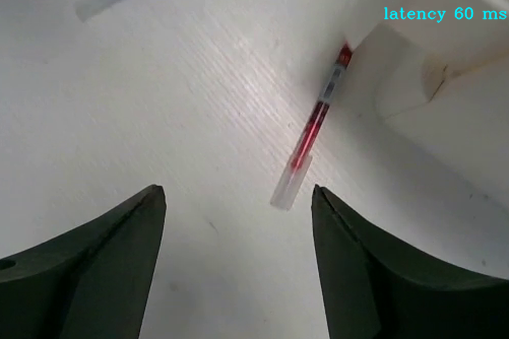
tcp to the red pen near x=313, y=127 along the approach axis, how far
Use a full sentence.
Only counting the approach direction, the red pen near x=313, y=127 is forward of the fingertip plane by 4.6 inches.
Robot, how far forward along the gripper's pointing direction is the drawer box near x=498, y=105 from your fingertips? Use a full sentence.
Projected onto the approach axis, the distance from the fingertips to the drawer box near x=498, y=105 comes to 2.5 inches.
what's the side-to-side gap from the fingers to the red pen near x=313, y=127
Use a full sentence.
The TCP must translate sideways to align with the red pen near x=313, y=127, by 1.9 inches right.
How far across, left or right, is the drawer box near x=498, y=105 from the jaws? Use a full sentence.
The sideways correction needed to align the end effector with the drawer box near x=498, y=105 is 5.1 inches right.
